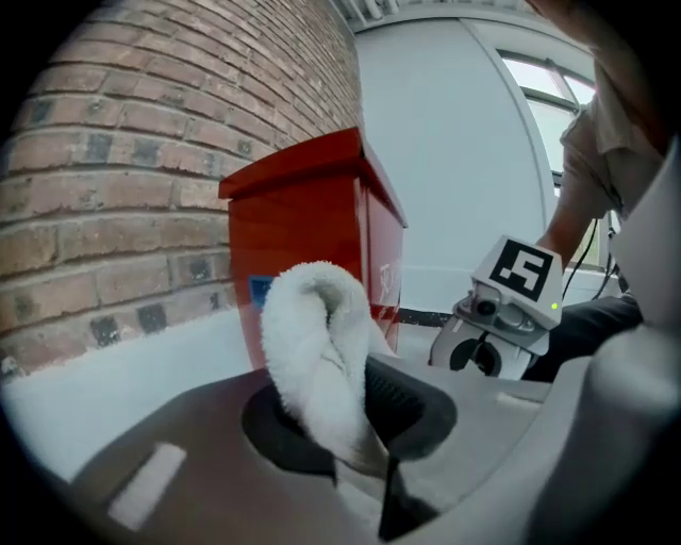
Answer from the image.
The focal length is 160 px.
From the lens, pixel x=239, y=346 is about 10 inches away.
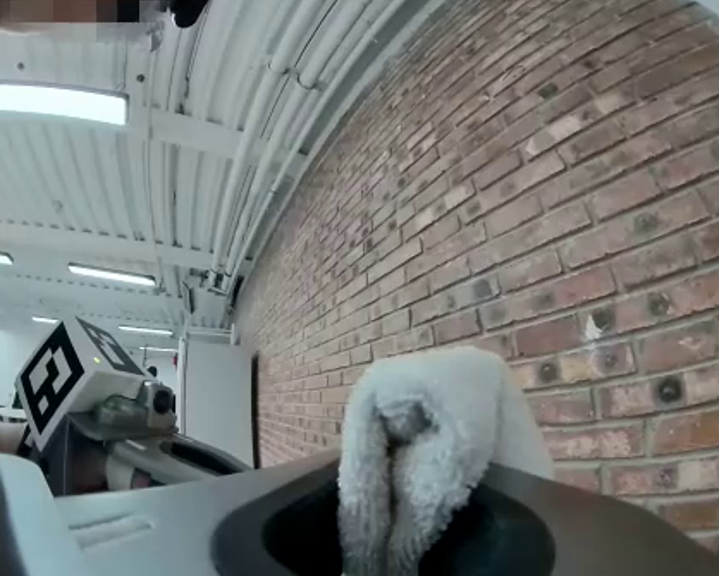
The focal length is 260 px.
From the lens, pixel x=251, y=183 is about 81 inches away.
